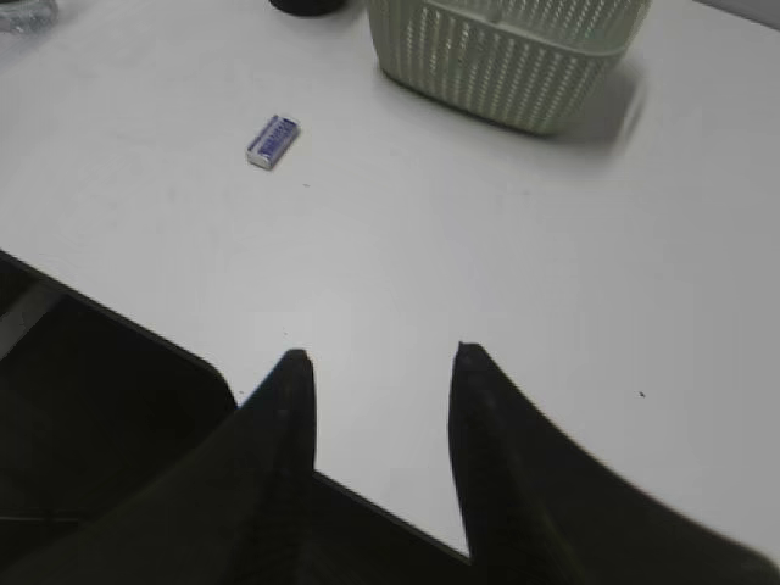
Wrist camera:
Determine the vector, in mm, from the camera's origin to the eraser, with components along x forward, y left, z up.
(452, 90, 99)
